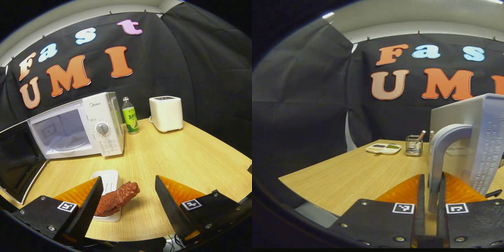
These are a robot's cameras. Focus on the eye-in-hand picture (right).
1. Using depth, how far is the grey door handle located at (439,156) from the divided plate located at (383,148) (centimeters)? Answer in a sentence.
The straight-line distance between the grey door handle located at (439,156) and the divided plate located at (383,148) is 56.9 centimeters.
2. Tell me how far into the scene point (348,103) sits, measured from the camera. (Unit: centimeters) Answer in a sentence.
The picture puts point (348,103) at a depth of 118.2 centimeters.
3. How much further from the lens than the grey door handle located at (439,156) is the divided plate located at (383,148) (centimeters)? Answer in a sentence.
The divided plate located at (383,148) is more remote from the camera than the grey door handle located at (439,156) by 56.0 centimeters.
4. how far away is point (443,222) from the camera in this shot
(Unit: centimeters) Answer in a sentence.
Point (443,222) sits 4.9 centimeters from the camera.
5. Which object lies further away from the lens, point (377,102) or point (471,172)? Answer in a sentence.
Between point (377,102) and point (471,172), the object deeper in the scene is point (377,102).
6. Is the distance from the camera to point (381,187) greater than the distance to point (447,61)? (Y/N)
N
7. Camera-to-point (350,87) range (centimeters)? Answer in a sentence.
In this image, the depth of point (350,87) is roughly 116.3 centimeters.
